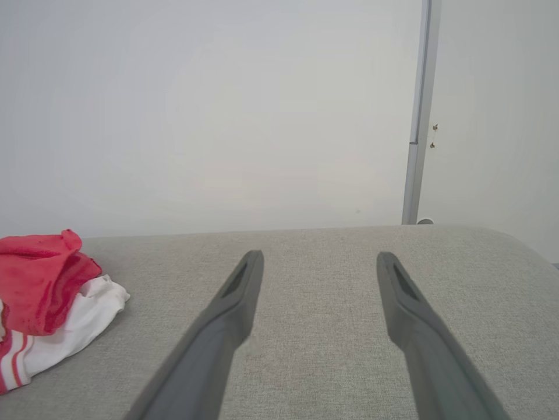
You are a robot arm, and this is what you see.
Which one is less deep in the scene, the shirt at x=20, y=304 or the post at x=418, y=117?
The shirt is closer to the camera.
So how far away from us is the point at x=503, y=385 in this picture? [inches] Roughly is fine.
I'd say 8 in.
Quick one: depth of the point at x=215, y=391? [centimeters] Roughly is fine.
Maybe 7 cm.
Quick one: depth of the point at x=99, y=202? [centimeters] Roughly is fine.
The camera is 65 cm from the point at x=99, y=202.
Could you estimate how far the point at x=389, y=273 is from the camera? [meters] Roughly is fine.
0.09 m from the camera.
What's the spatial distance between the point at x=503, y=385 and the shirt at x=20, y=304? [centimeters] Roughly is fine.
approx 40 cm
